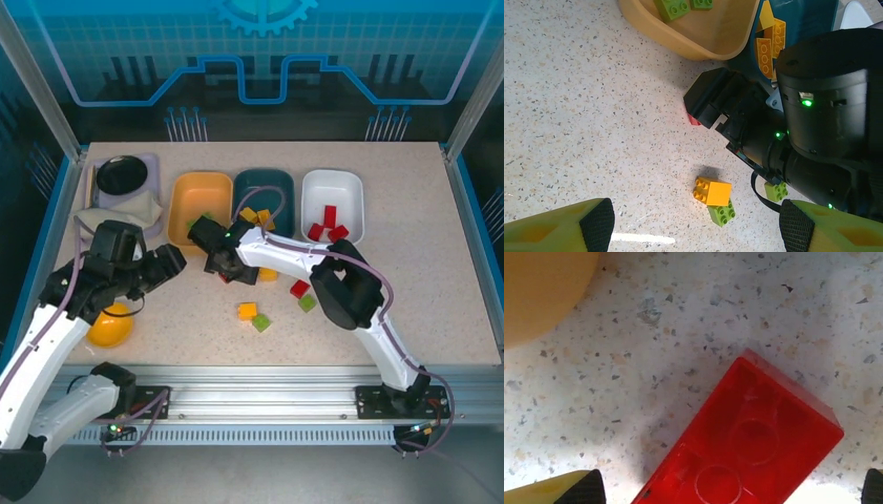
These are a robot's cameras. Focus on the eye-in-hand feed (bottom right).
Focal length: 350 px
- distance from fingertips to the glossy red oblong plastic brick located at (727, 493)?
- roughly 3 millimeters
